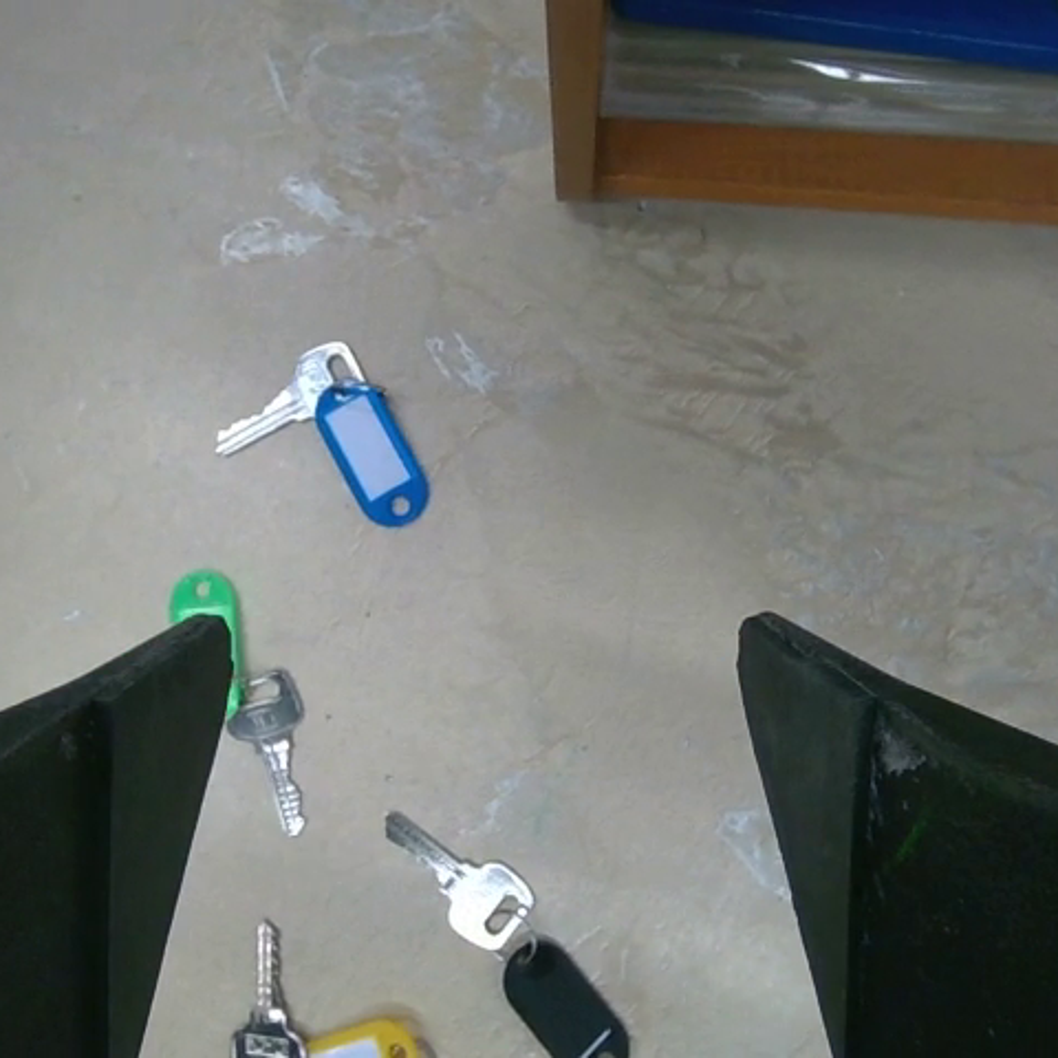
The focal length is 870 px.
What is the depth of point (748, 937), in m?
0.263
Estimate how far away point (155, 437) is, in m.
0.278
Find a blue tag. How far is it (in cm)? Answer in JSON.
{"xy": [358, 428], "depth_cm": 26.9}
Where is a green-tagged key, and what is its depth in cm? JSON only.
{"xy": [201, 594], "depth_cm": 27.6}
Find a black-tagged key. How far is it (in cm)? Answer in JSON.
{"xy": [558, 1003], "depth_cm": 26.4}
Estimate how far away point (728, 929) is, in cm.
26.3
